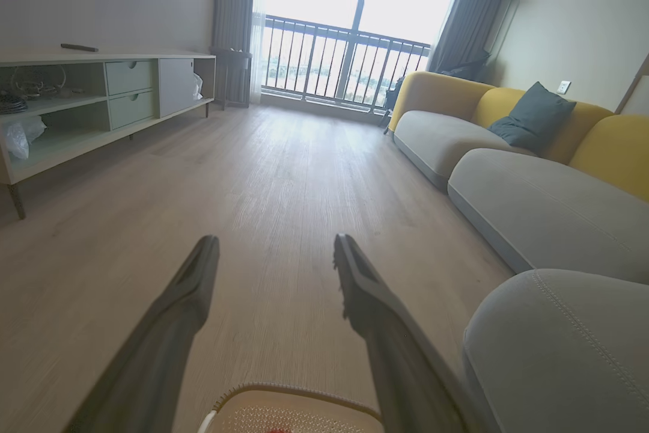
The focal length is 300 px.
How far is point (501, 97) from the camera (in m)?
2.15
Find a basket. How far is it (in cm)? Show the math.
Position in the image: (287, 409)
Edge pixels: (213, 408), (369, 408)
Size in the image = 369 - 213 = 156 px
Real size ≈ 23.6 cm
Distance = focal length * real size / size in the image = 300 * 23.6 / 156 = 45.4 cm
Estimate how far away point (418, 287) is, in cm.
99.2
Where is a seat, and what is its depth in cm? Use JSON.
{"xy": [569, 355], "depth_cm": 41.5}
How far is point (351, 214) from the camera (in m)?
1.38
